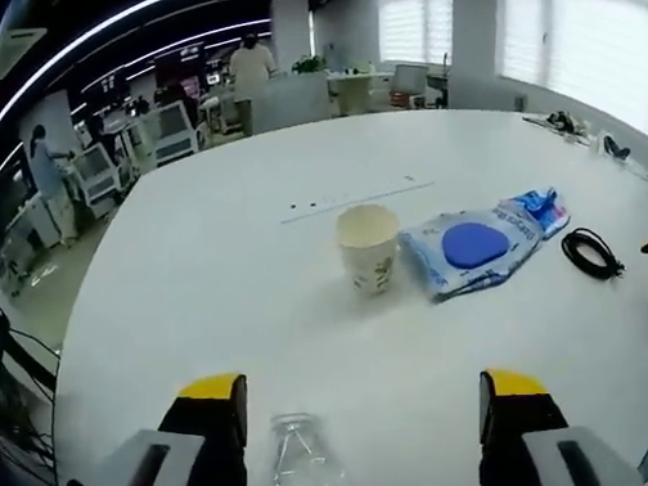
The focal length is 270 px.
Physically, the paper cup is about ten centimetres in length.
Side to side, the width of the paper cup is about five centimetres.
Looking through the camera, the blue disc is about thirty-three centimetres away.
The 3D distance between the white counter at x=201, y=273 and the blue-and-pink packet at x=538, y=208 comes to fifty-four centimetres.
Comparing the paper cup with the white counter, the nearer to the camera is the paper cup.
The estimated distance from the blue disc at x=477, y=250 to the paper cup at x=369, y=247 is seventeen centimetres.
